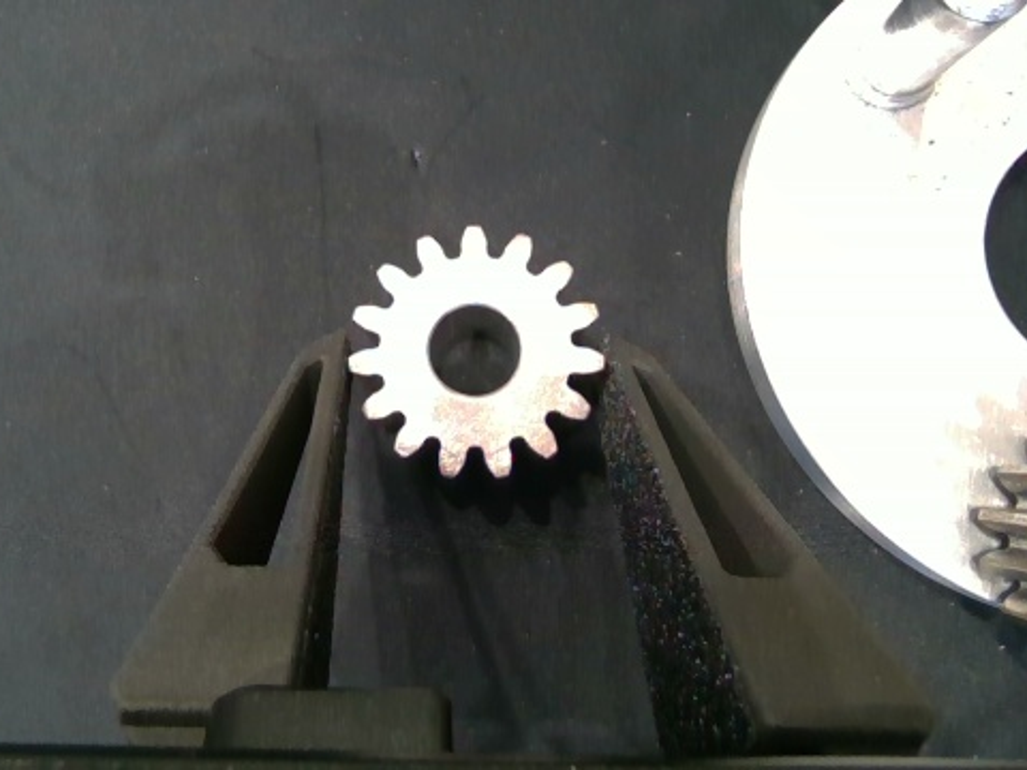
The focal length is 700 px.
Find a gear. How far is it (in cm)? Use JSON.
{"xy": [478, 289], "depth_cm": 11.8}
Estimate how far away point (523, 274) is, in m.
0.12
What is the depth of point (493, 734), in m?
0.13
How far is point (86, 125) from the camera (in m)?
0.15
